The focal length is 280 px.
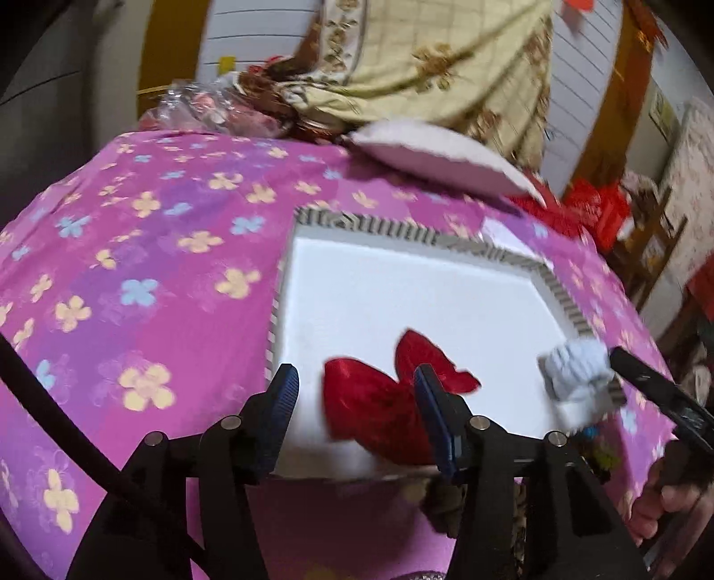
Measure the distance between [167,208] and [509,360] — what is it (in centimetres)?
40.5

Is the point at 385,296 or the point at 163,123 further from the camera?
the point at 163,123

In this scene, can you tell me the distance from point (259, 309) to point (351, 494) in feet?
0.465

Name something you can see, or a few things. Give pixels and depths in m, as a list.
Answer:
- pink flowered cloth (134, 268): 0.188 m
- pink-white cushion (429, 152): 0.394 m
- shiny red bow (379, 402): 0.137 m
- striped-rim box (402, 232): 0.276 m

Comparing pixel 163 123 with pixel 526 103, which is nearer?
pixel 163 123

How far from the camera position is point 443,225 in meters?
0.390

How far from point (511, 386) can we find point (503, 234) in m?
0.295

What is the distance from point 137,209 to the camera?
24.6 cm

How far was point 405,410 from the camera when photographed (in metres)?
0.133

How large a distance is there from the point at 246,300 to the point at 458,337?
17.7 cm

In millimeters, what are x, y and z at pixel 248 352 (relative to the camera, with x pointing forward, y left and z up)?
(169, 71, -35)

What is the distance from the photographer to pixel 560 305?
11.09 inches

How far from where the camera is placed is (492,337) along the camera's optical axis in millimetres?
235

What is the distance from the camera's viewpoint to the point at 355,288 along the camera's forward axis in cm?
23.5

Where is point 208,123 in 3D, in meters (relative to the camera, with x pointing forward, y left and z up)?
(0.586, 0.431, 0.508)

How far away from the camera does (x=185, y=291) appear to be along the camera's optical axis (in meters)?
0.190

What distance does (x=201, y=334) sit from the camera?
0.553ft

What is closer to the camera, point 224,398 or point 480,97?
point 224,398
